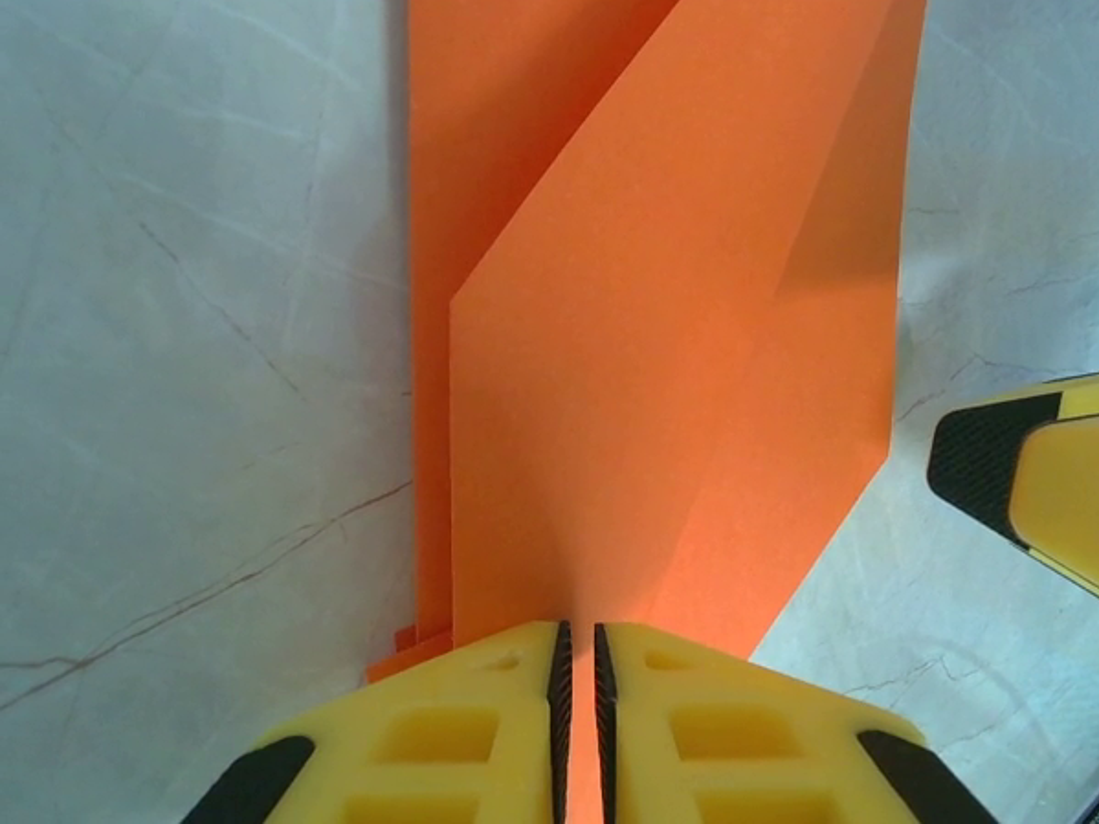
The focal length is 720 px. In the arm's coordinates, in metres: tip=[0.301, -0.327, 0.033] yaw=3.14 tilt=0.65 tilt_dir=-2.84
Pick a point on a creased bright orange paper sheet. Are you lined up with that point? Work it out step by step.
Creased bright orange paper sheet: at (657, 131)
Spot straight below the gripper: (523, 608)
Error right in the picture ~ 0.014 m
Error up in the picture ~ 0.065 m
Picture right, in the arm's axes = (cos(yaw), sin(yaw)) = (cos(3.14), sin(3.14)) = (-1.000, 0.002)
Picture up, in the arm's axes = (-sin(yaw), cos(yaw)) = (-0.002, -1.000)
Move = error right * picture right + error up * picture up = 0.014 * (-1.000, 0.002) + 0.065 * (-0.002, -1.000) = (-0.014, -0.065) m
Goal = tip + move = (0.301, -0.327) + (-0.014, -0.065) = (0.287, -0.392) m
Distance to move = sqrt((-0.014)**2 + (-0.065)**2) = 0.066 m
Lined up (within 0.02 m)? 0.066 >= 0.02, so no
